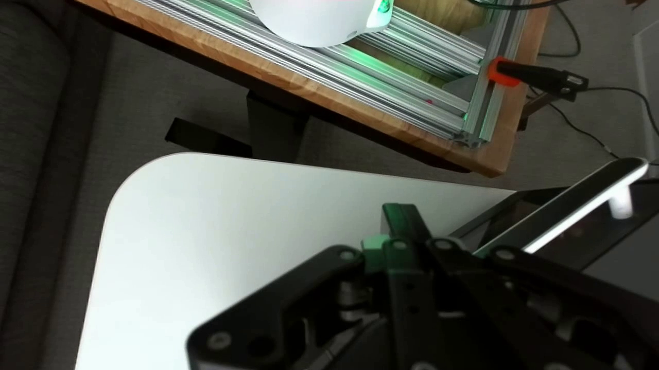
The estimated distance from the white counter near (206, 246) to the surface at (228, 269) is 3.5 centimetres.
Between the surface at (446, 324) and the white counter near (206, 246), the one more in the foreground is the surface at (446, 324).
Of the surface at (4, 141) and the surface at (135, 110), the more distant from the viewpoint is the surface at (135, 110).
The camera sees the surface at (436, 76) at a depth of 48.6 centimetres.
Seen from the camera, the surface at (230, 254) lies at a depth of 41.4 centimetres.
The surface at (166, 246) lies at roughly 40.5 centimetres from the camera.
